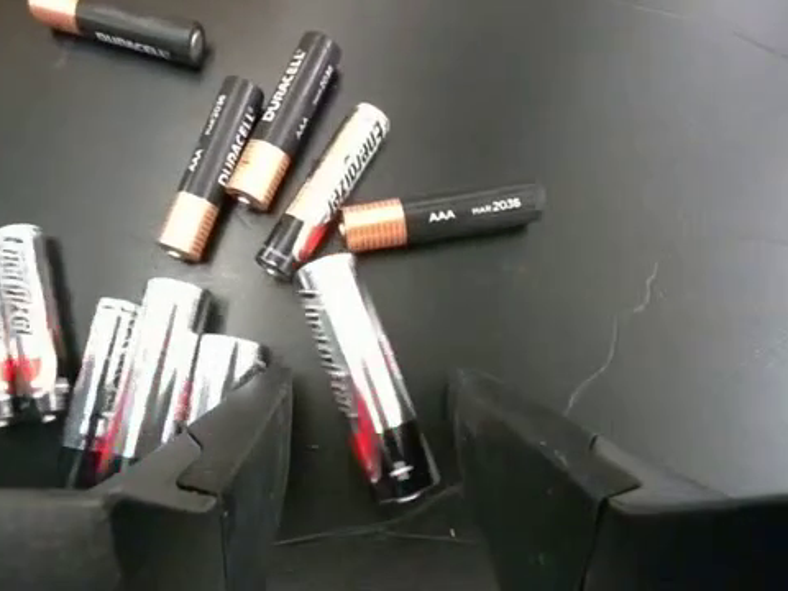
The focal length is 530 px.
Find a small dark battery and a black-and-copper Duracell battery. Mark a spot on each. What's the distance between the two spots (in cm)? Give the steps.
Small dark battery: pixel (393, 222), depth ≈ 11.3 cm
Black-and-copper Duracell battery: pixel (270, 155), depth ≈ 11.8 cm
Difference across the image ≈ 3.1 cm
Depth difference = 11.8 − 11.3 = 0.5 cm
Distance = √(difference across the image² + depth difference²) = √(3.1² + 0.5²) = 3.1 cm
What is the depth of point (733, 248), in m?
0.12
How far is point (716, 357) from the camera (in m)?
0.11
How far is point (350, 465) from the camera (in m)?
0.11
